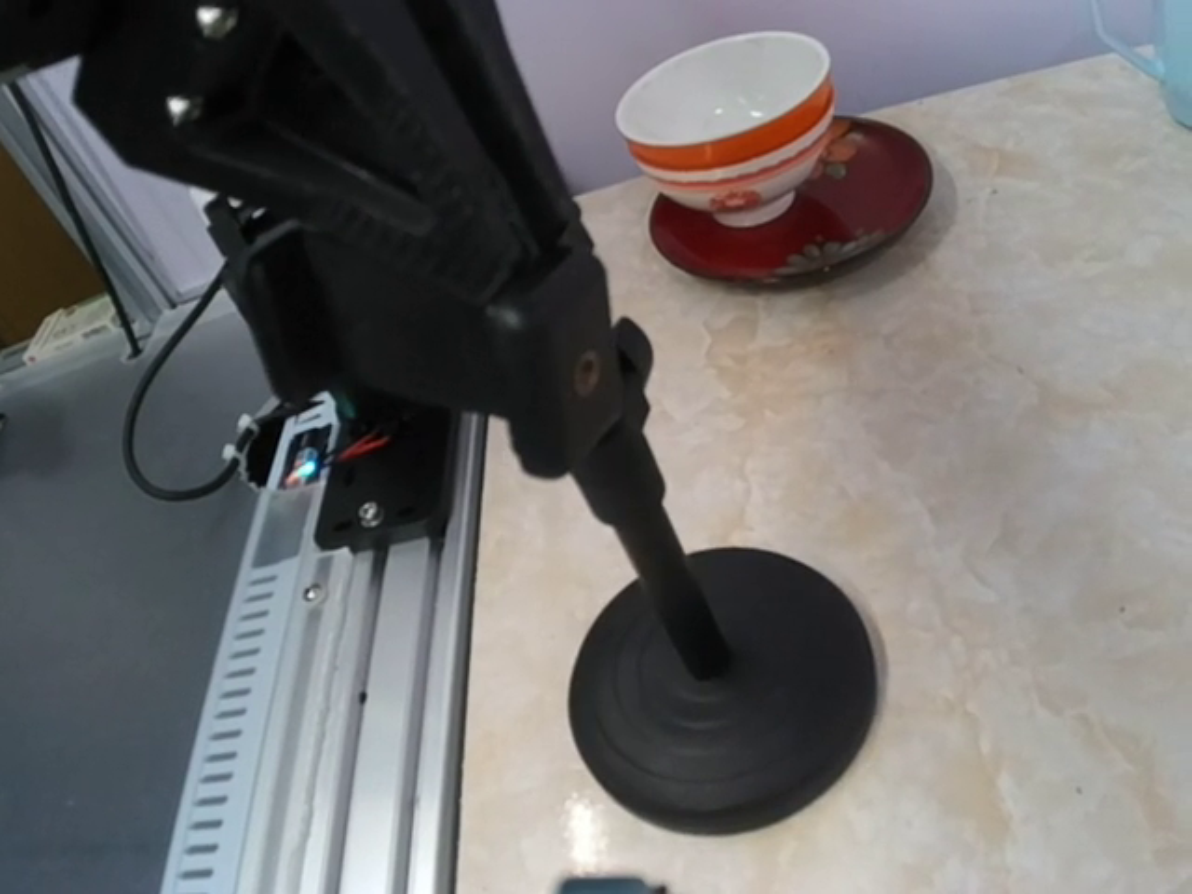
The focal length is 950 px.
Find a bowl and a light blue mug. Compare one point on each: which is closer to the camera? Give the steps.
Bowl: at (742, 82), depth ≈ 51.6 cm
Light blue mug: at (1168, 66), depth ≈ 44.3 cm
Comparison: 44.3 < 51.6
Closer: light blue mug
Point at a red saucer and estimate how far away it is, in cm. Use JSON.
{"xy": [866, 190], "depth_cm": 50.6}
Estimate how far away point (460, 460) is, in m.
0.472
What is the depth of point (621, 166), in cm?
65.7
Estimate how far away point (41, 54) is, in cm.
14.3
